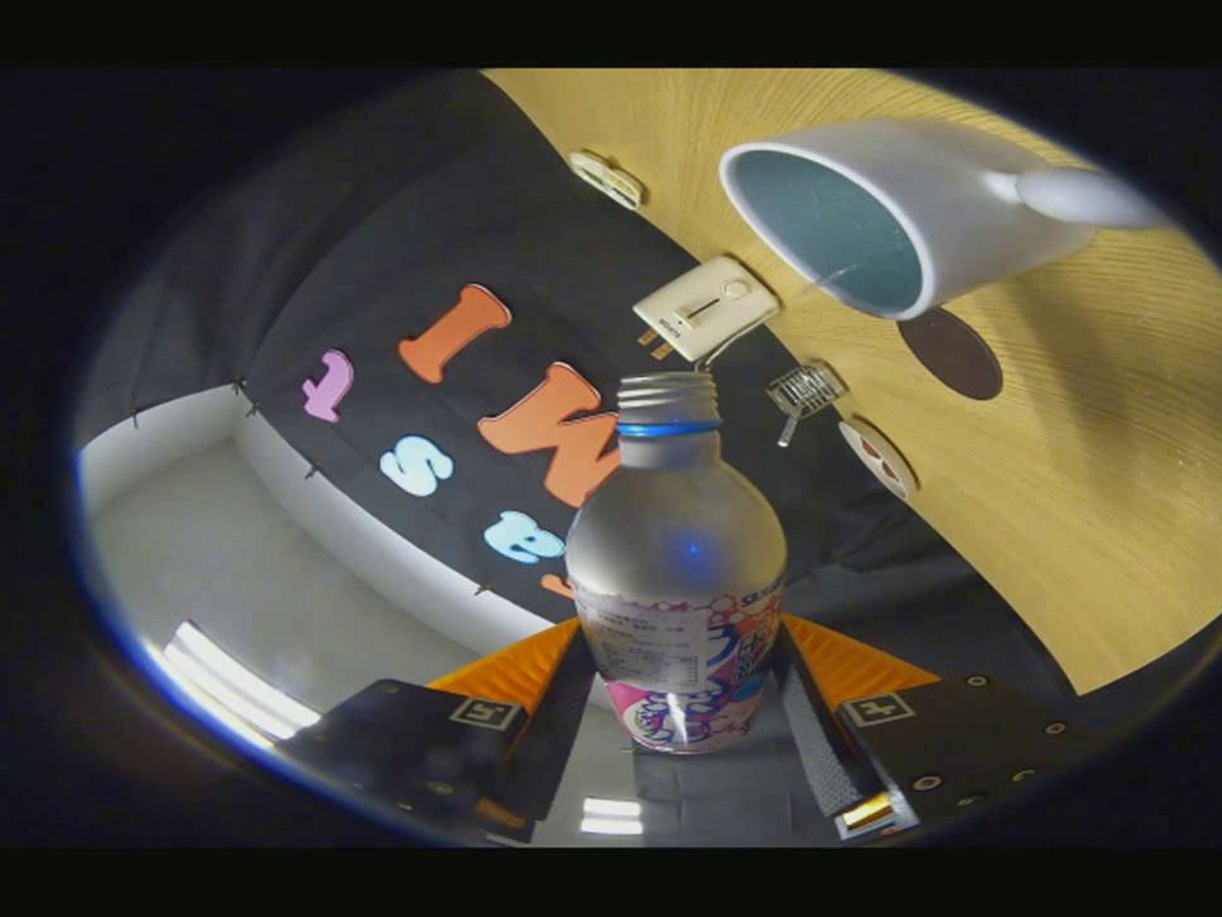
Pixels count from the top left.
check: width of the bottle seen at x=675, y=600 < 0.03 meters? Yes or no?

no

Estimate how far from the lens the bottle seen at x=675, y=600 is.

4 inches

